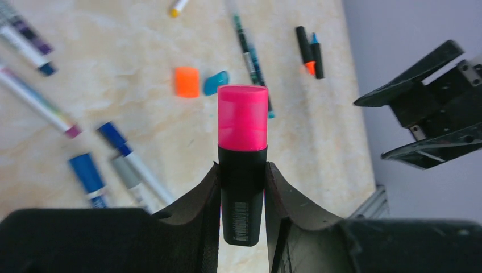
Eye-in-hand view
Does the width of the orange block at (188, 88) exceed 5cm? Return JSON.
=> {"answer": false}
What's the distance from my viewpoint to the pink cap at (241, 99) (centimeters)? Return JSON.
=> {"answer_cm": 11.5}
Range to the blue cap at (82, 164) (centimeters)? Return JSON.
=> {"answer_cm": 19.4}
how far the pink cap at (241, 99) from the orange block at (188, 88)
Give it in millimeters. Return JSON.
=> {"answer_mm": 176}
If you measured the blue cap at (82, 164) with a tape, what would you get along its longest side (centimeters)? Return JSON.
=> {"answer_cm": 3.1}
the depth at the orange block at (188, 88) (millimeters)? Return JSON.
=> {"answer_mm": 275}
